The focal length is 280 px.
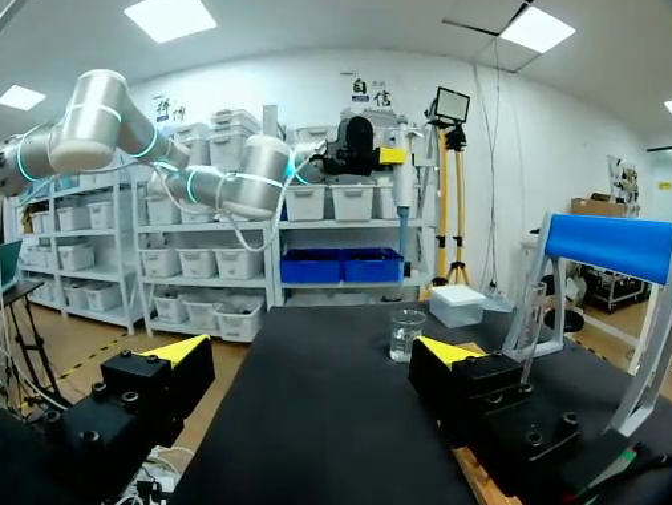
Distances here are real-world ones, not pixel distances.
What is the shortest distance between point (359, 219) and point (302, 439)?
162.6 cm

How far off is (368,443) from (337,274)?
63.30 inches

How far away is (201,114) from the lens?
223.8 centimetres

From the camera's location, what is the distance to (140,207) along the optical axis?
6.749 feet

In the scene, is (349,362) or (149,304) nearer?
(349,362)

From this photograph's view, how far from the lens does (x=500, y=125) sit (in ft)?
7.642

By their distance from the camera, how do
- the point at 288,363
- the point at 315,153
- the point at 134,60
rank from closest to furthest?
the point at 288,363 → the point at 315,153 → the point at 134,60

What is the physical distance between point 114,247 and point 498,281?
4.107 m

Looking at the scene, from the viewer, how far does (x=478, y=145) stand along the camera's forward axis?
2342 millimetres

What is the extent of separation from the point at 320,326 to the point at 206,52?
2741mm

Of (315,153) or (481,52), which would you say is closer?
(315,153)

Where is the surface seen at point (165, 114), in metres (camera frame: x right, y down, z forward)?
(-1.720, -1.400, 2.218)

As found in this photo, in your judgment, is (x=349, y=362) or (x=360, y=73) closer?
(x=349, y=362)

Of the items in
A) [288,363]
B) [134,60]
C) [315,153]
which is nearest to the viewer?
[288,363]

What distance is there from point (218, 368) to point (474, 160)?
2791mm

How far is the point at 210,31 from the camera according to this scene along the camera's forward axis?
165.5 centimetres

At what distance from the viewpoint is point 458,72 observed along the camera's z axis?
7.338 ft

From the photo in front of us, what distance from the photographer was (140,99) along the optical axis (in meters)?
2.174

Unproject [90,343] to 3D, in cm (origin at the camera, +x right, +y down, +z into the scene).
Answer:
(-208.2, 82.6, 162.7)

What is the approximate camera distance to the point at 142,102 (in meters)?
2.183

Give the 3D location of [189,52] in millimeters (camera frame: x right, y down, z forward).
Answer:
(-1370, -1916, 1901)

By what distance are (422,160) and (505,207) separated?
4.192ft

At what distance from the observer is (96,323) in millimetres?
2022
